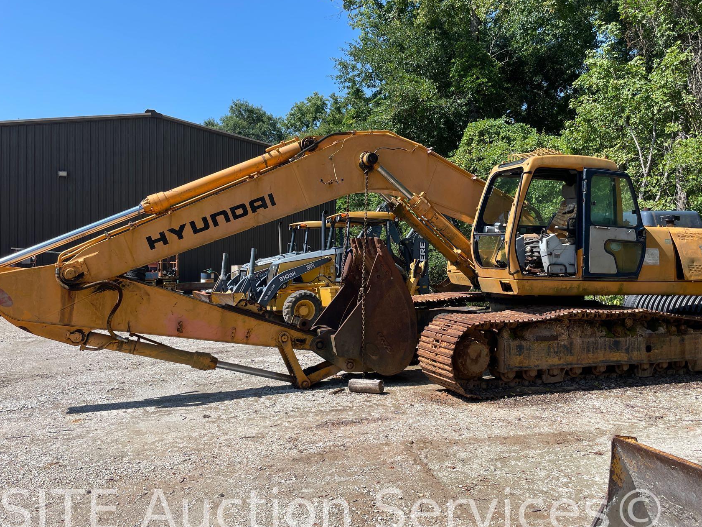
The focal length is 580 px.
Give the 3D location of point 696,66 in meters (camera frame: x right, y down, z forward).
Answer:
(10.35, -5.90, 16.97)

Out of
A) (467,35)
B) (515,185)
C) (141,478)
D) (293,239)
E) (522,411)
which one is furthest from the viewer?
(467,35)

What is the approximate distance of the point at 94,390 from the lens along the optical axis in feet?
24.7

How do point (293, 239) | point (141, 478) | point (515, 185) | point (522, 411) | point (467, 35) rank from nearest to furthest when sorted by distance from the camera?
point (141, 478) → point (522, 411) → point (515, 185) → point (293, 239) → point (467, 35)

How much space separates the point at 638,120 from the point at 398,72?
13.4 metres

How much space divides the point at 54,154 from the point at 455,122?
15776mm

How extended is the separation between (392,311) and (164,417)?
274 cm

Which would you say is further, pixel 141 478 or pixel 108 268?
pixel 108 268

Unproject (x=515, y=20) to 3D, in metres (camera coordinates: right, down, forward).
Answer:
(7.36, -10.85, 25.56)

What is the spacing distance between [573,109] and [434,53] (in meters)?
6.82

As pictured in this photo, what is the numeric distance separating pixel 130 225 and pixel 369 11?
90.5 feet

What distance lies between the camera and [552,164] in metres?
7.02

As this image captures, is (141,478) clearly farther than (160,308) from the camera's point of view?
No

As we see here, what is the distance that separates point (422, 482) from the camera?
4.25 meters

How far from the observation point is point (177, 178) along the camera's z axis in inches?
886

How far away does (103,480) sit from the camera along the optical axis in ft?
14.5

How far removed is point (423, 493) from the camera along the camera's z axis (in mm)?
4060

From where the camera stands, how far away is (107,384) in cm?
793

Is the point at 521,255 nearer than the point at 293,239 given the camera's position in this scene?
Yes

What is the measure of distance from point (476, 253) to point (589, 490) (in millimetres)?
3918

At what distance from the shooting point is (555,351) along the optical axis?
6.98 m

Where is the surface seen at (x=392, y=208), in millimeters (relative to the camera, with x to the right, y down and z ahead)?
(577, -748, 7968)

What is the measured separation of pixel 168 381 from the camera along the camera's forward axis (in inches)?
316
